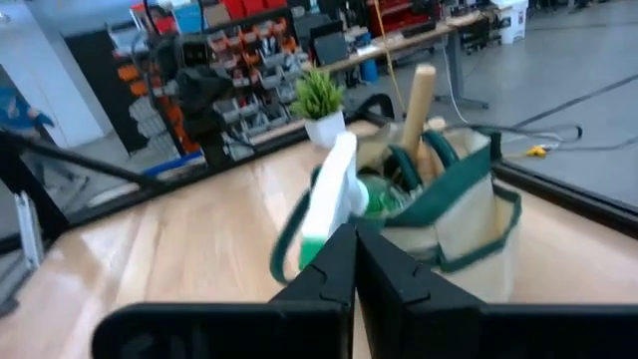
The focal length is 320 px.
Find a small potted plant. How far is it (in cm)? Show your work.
Pixel: (315, 106)
Opposite edges: (305, 119), (342, 95)
Apparent size = √((342 - 305)² + (119 - 95)²) = 44 px
True size ≈ 9.0 cm
Depth = focal length × true size / apparent size = 320 × 9.0 / 44 = 65.5 cm
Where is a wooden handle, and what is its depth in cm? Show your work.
Pixel: (422, 93)
Opposite edges: (409, 154), (427, 65)
Apparent size = √((427 - 409)² + (154 - 65)²) = 91 px
True size ≈ 7.6 cm
Depth = focal length × true size / apparent size = 320 × 7.6 / 91 = 26.7 cm
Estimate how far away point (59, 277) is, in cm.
53.5
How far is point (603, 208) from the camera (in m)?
0.318
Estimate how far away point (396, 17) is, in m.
3.881
